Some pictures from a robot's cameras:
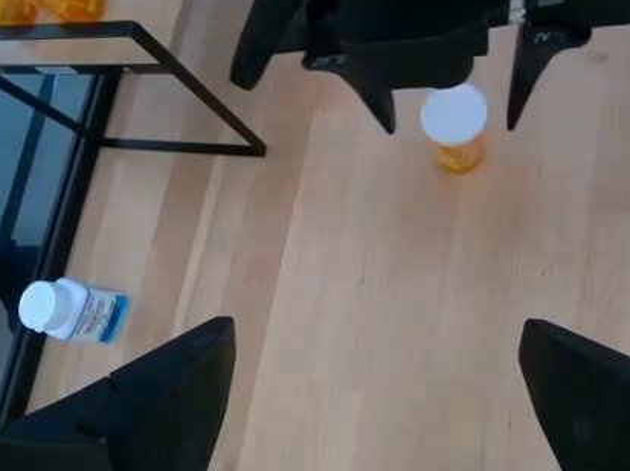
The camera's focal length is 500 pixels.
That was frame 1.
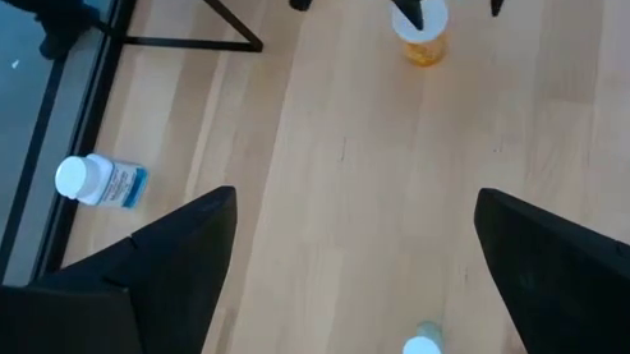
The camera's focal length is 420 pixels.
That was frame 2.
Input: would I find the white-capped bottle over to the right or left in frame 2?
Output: left
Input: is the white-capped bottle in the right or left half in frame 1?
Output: left
